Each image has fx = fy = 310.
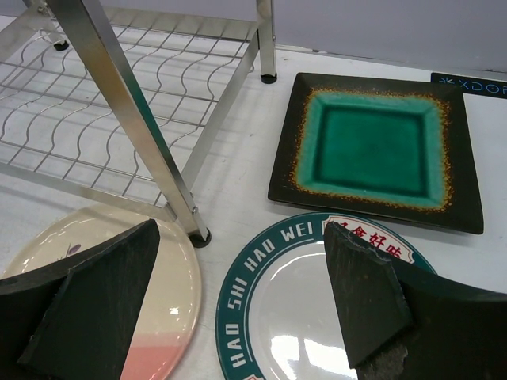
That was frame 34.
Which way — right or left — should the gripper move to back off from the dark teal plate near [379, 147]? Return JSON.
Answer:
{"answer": "left"}
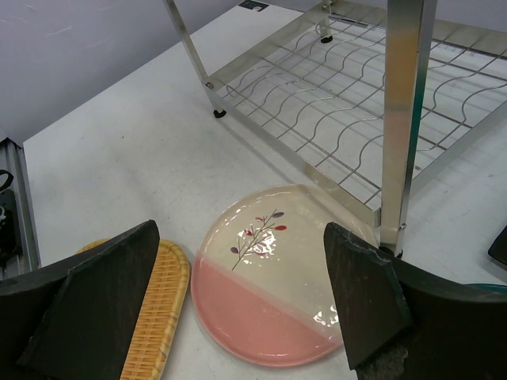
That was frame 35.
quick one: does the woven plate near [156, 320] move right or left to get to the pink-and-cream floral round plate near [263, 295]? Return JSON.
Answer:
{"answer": "right"}
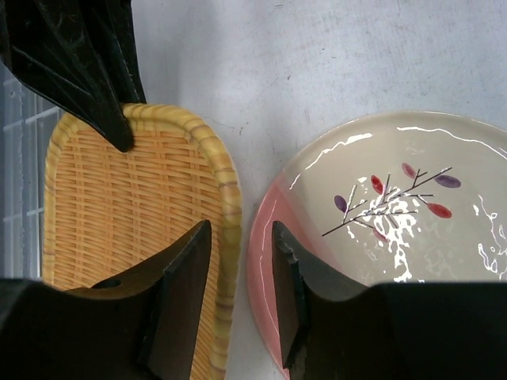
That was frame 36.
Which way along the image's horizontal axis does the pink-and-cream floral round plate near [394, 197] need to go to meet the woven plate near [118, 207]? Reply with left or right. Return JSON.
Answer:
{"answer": "left"}
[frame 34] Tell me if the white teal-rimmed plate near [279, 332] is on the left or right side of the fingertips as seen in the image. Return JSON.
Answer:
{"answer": "right"}
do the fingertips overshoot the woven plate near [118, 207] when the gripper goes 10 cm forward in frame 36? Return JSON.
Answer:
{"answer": true}
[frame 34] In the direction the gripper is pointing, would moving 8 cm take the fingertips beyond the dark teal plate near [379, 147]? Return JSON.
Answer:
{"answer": false}
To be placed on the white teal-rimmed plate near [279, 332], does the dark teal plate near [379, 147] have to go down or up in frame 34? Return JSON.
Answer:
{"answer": "down"}
